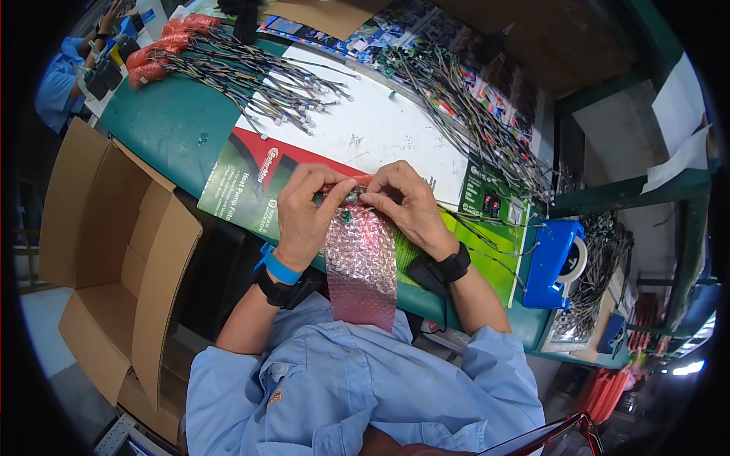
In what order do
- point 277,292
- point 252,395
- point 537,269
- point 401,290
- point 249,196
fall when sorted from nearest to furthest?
point 252,395 < point 277,292 < point 249,196 < point 401,290 < point 537,269

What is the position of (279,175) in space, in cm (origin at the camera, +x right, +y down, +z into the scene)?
(-13.3, -7.1, 31.1)

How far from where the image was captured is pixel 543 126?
0.444 metres

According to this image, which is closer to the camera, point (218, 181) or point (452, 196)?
point (218, 181)

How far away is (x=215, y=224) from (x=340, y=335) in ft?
1.454

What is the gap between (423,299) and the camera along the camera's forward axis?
14.15 inches

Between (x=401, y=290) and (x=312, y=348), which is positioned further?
(x=401, y=290)

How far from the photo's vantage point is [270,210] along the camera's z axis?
0.992ft

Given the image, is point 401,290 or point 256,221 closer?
point 256,221

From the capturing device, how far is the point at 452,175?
0.386 m

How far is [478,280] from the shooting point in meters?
0.307

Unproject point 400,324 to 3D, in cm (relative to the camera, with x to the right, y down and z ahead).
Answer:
(6.3, 22.1, 48.4)

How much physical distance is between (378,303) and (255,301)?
0.181 metres

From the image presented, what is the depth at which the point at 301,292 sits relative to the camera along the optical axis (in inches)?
12.13

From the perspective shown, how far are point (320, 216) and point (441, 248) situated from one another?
0.505 ft

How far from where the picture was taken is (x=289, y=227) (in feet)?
0.826

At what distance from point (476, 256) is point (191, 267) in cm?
68.5

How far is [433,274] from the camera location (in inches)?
12.66

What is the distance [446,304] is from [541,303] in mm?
246

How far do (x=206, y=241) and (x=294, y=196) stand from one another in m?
0.441

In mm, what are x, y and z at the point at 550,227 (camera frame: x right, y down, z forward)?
(397, 5, 406)

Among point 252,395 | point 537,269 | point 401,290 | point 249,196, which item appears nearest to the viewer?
point 252,395

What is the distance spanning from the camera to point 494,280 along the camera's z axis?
0.401 meters
